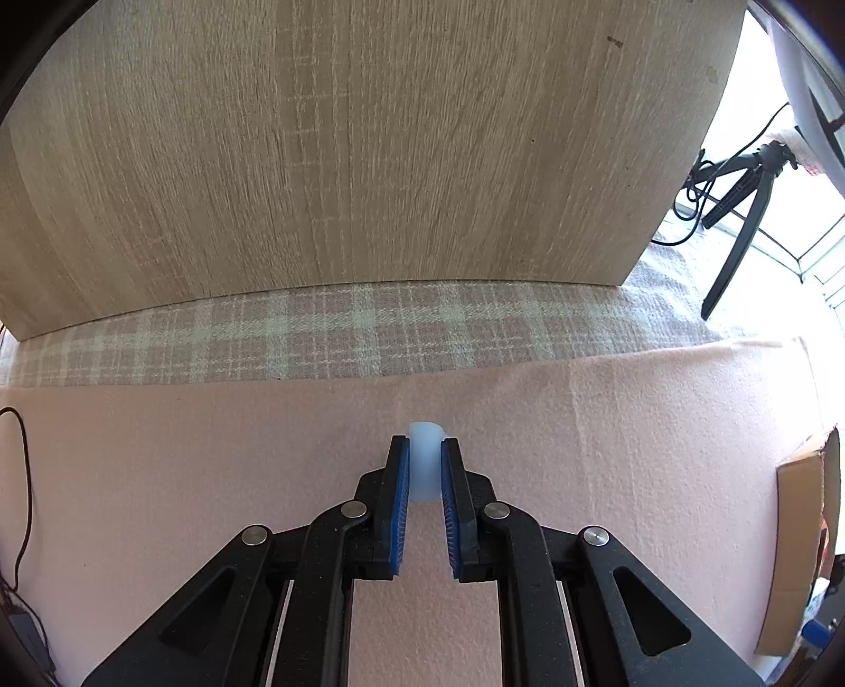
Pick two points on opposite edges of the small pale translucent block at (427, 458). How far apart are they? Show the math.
Actual span ≈ 3.0 cm
Edges: (427, 421), (427, 503)
Apparent span = 503 - 421 = 82 px
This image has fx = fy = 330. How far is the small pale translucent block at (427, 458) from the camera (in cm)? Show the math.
Depth = focal length × actual span / apparent span = 330 × 3.0 / 82 = 12.1 cm
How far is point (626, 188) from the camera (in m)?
0.123
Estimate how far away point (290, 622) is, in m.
0.040
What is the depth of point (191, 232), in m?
0.109
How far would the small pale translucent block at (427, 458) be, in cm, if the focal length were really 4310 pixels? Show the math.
Depth = focal length × actual span / apparent span = 4310 × 3.0 / 82 = 157.7 cm
